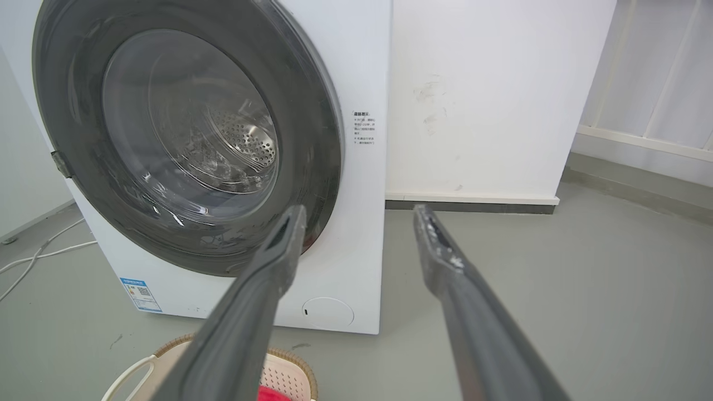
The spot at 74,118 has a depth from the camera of 16 in.
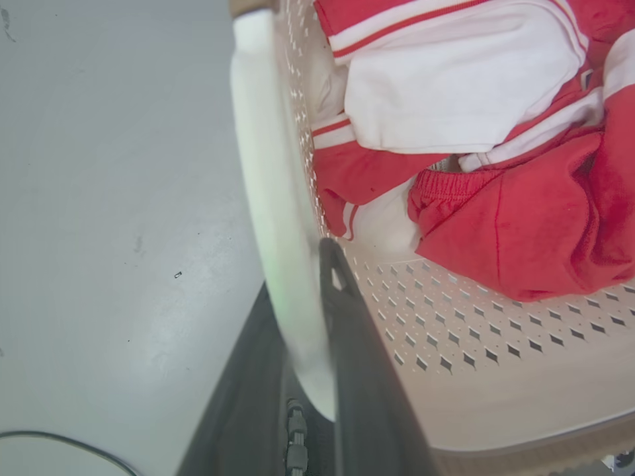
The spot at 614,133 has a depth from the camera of 8 in.
